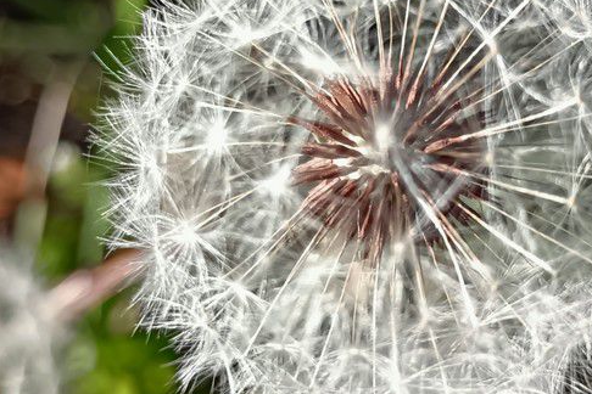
Can I get the width of the seed head center located at (390,161)?
1: 2.9 cm 2: 1.4 cm

2

What's the depth to the seed head center located at (390,161)?
1: 8.0 cm 2: 14.4 cm

1

